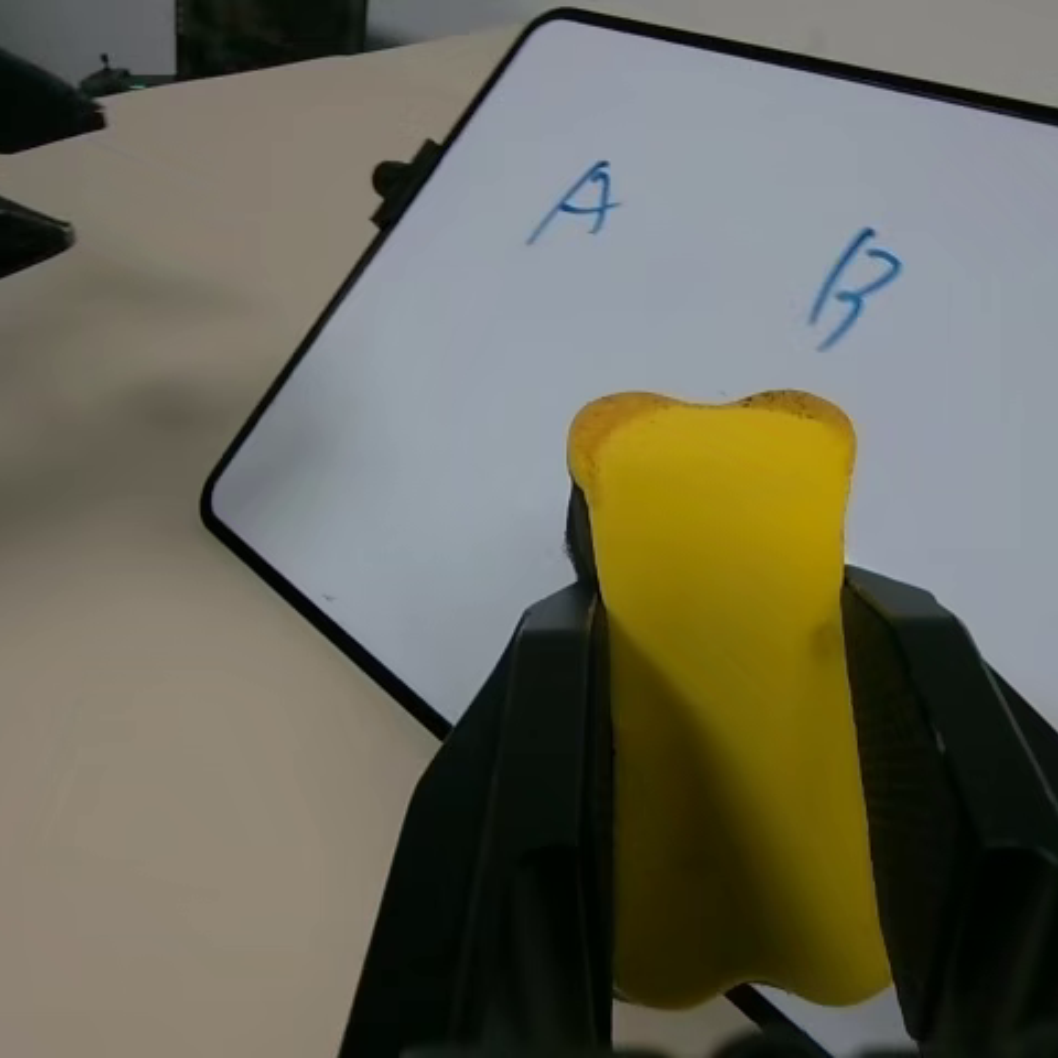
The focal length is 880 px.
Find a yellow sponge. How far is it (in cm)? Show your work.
Location: (717, 505)
Edges: (708, 405), (746, 982)
Apparent span = √((746 − 708)² + (982 − 405)²) = 578 px
Actual span ≈ 6.2 cm
Depth = focal length × actual span ÷ apparent span = 880 × 6.2 ÷ 578 = 9.4 cm
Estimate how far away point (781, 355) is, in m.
0.190
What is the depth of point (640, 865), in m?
0.089
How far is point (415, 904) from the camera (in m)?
0.060
